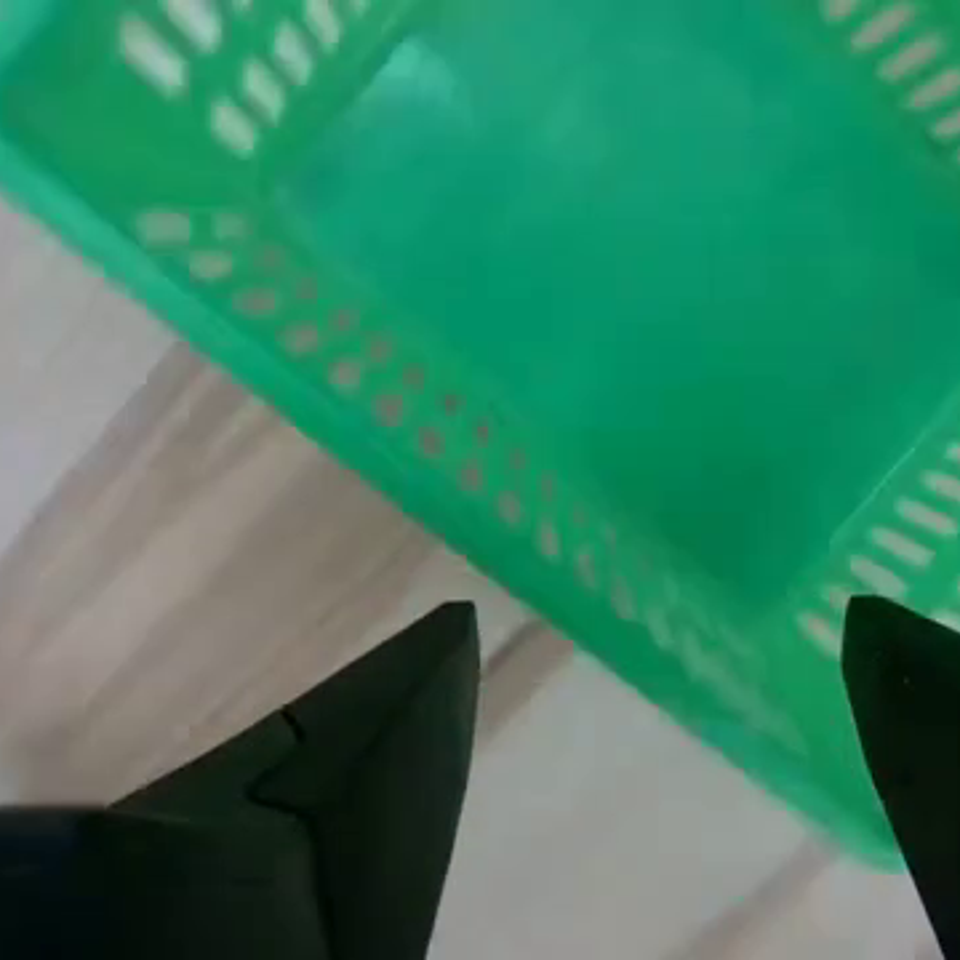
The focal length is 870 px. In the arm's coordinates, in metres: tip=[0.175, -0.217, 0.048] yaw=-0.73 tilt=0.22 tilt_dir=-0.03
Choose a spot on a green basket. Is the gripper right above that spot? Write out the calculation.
Green basket: at (796, 305)
Spot straight below the gripper: (660, 640)
Gap right in the picture ~ 0.040 m
Gap up in the picture ~ 0.041 m
Picture right, in the arm's axes = (cos(yaw), sin(yaw)) = (cos(-0.73), sin(-0.73)) = (0.745, -0.667)
Picture up, in the arm's axes = (-sin(yaw), cos(yaw)) = (0.667, 0.745)
Move = gap right * picture right + gap up * picture up = 0.040 * (0.745, -0.667) + 0.041 * (0.667, 0.745) = (0.057, 0.004) m
Goal = tip + move = (0.175, -0.217) + (0.057, 0.004) = (0.232, -0.213) m
Distance to move = sqrt(0.057**2 + 0.004**2) = 0.057 m
Lined up (within 0.02 m)? 0.057 >= 0.02, so no
